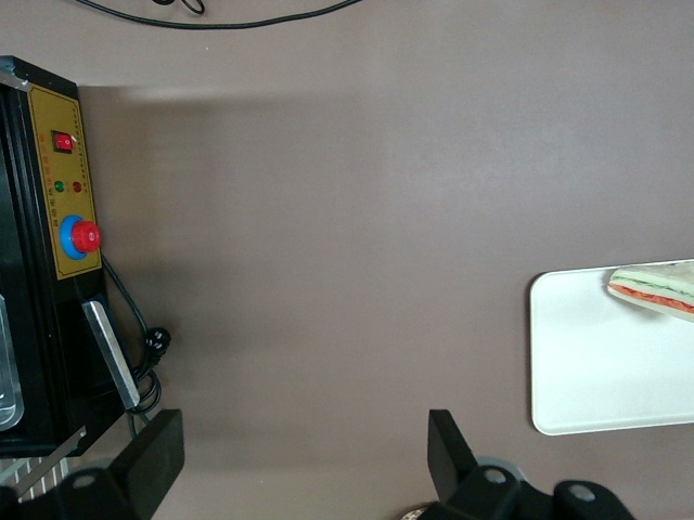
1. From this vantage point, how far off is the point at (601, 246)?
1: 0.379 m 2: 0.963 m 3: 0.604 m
3
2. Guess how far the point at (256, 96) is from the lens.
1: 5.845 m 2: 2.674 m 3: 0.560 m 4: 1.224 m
3
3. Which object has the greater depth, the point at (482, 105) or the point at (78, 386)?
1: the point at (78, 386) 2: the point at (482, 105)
2
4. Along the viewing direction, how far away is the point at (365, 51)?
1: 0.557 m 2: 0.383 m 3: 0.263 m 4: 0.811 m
1
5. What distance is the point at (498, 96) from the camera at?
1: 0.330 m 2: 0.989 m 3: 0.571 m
3
